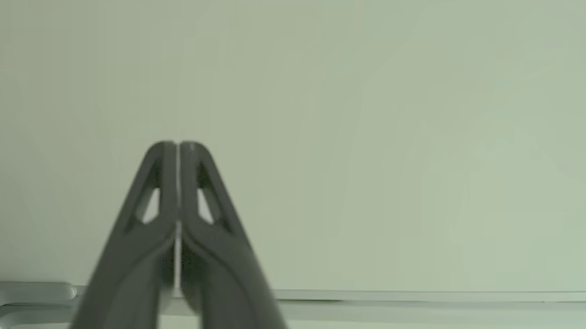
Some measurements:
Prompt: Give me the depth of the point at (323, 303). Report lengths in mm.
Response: 910

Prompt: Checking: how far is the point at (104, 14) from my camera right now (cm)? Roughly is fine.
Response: 58

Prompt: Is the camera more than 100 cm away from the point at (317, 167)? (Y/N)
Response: N

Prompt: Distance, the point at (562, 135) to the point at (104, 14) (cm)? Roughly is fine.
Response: 59

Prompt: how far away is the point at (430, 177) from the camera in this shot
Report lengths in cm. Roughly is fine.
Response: 76

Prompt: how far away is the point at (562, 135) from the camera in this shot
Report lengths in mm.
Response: 730

